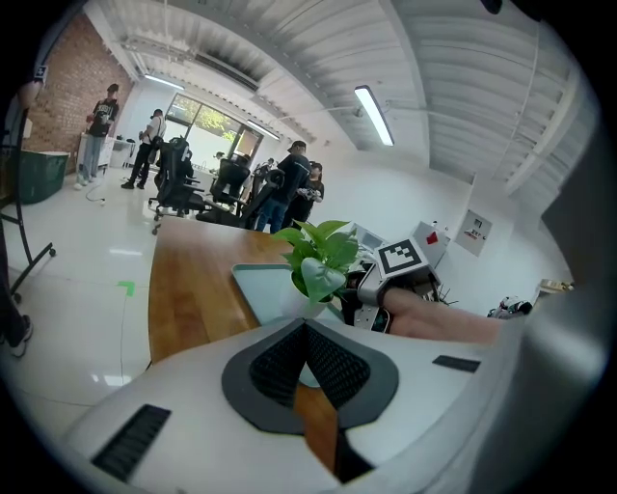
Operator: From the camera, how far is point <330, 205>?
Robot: approximately 3746 mm
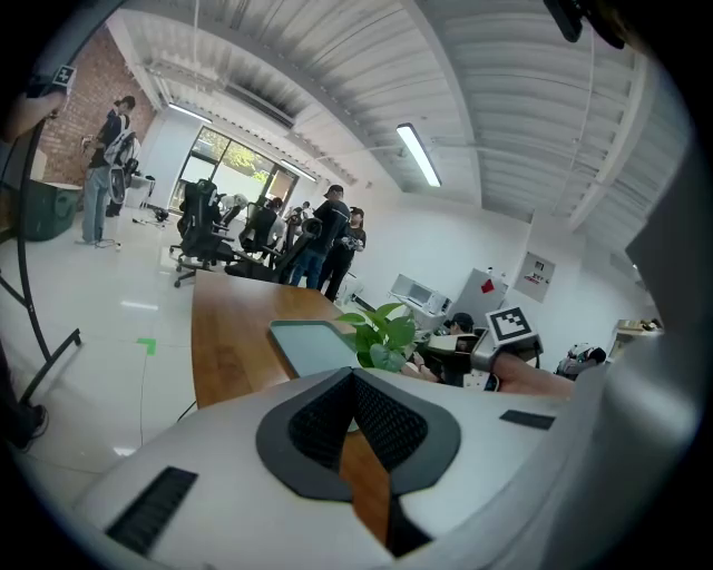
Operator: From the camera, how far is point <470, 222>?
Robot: approximately 2804 mm
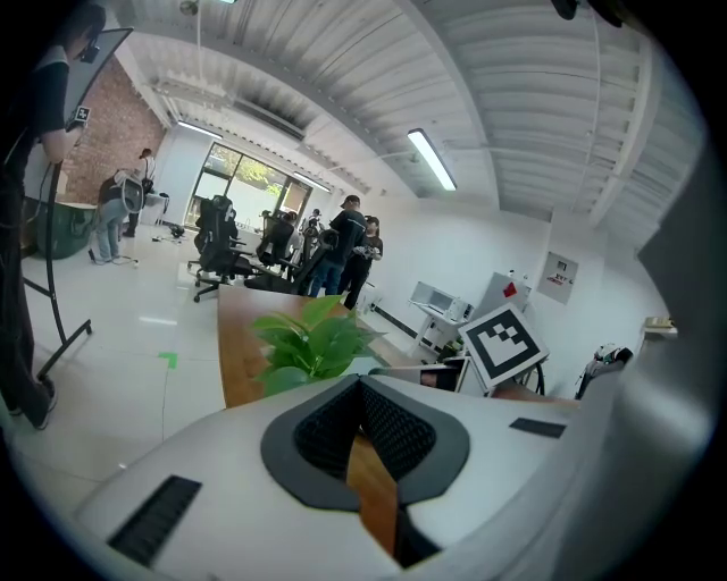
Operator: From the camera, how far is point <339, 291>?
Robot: approximately 2785 mm
